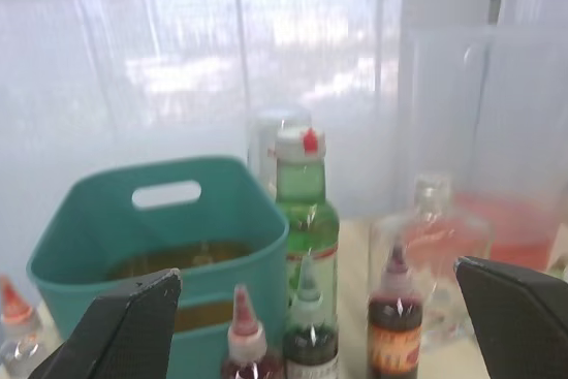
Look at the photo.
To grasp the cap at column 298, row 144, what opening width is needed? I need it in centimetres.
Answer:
I'd say 3.8 cm.
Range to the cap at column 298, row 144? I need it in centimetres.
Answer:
31.1 cm.
